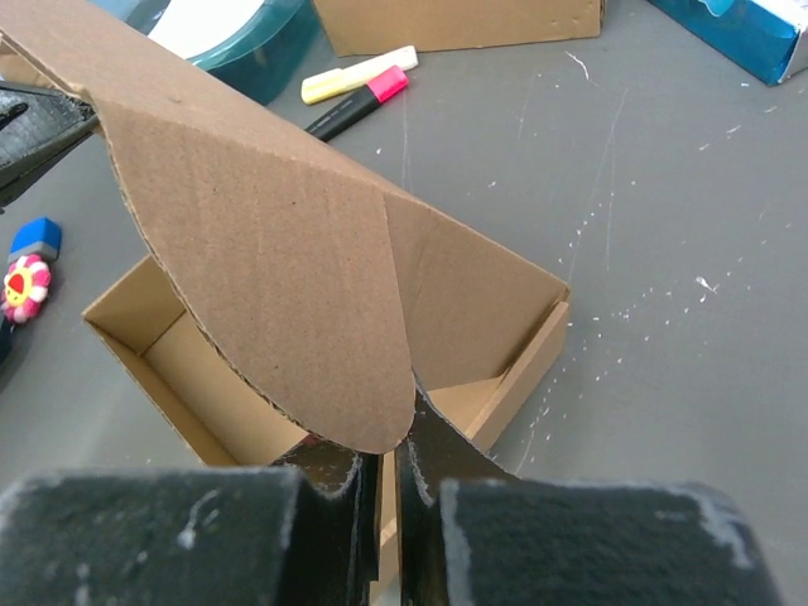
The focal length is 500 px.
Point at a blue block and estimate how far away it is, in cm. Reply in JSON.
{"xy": [41, 236], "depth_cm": 50.3}
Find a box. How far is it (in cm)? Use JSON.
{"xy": [360, 25], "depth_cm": 47.1}
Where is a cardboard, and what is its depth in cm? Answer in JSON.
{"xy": [321, 278], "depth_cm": 8.5}
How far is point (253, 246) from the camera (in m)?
0.07
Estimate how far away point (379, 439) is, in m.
0.09
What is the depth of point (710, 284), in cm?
29.3
